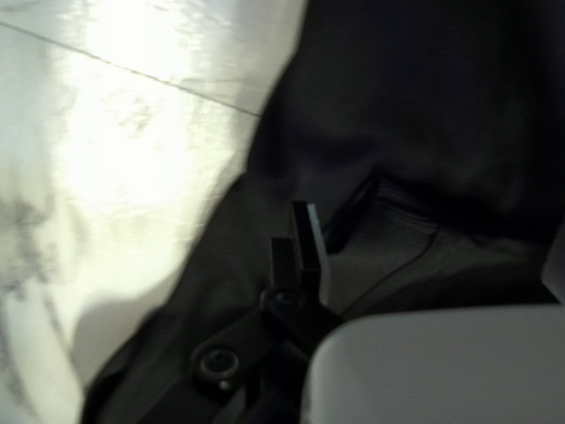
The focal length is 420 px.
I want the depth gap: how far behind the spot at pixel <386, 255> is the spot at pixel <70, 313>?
about 49 mm
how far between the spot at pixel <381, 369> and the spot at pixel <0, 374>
about 299 mm
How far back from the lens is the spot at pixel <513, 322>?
about 77 mm
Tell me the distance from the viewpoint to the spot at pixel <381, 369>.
about 69 mm
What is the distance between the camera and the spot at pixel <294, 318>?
about 96 mm
